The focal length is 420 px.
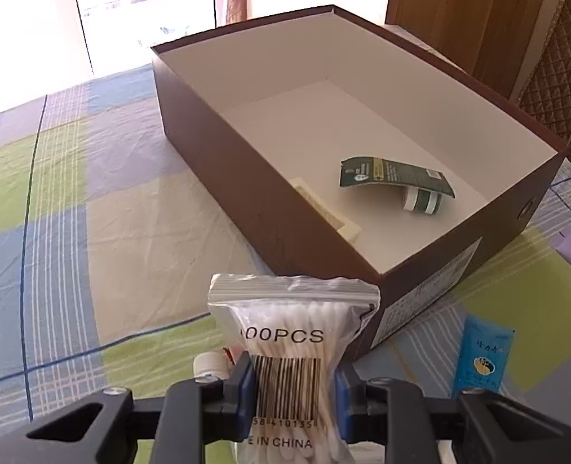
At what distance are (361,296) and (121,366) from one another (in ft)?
0.730

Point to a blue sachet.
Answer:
[483,352]

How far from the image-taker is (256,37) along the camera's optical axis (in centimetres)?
45.4

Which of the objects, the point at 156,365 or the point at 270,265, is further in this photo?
the point at 270,265

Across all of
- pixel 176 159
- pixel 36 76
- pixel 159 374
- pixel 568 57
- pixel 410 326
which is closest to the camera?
pixel 159 374

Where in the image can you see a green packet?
[394, 175]

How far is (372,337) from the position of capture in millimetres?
277

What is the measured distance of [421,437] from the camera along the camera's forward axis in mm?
70

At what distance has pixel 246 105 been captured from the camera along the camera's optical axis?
1.695 ft

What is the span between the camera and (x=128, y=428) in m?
0.081

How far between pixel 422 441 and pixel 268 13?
1368 mm

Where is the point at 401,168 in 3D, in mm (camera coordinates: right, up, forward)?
(119, 67, 419)

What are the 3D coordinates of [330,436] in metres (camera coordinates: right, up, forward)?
(0.014, -0.066, 0.125)

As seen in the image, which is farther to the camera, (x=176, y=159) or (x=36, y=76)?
(x=36, y=76)

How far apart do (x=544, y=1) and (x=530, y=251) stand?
86.6cm

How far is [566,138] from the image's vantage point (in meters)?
0.830

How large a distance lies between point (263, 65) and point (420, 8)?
0.458 metres

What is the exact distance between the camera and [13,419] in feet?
0.845

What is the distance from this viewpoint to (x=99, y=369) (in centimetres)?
29.4
